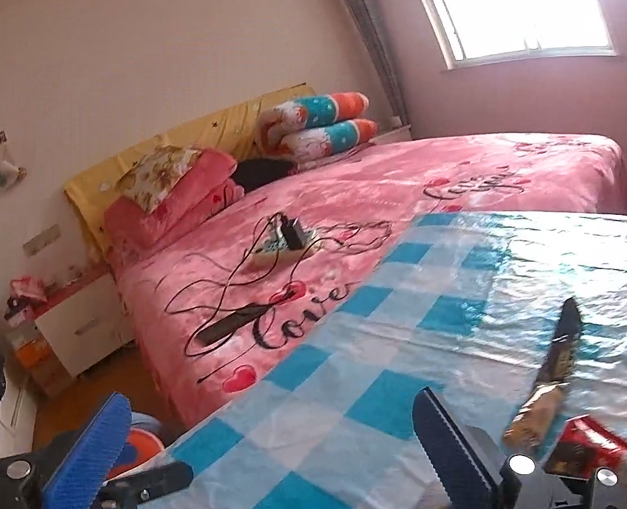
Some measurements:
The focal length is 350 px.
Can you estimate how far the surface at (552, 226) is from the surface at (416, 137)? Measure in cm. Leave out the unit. 281
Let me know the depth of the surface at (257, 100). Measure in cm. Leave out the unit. 236
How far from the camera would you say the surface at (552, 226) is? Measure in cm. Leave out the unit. 38
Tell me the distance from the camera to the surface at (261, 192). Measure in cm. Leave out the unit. 183
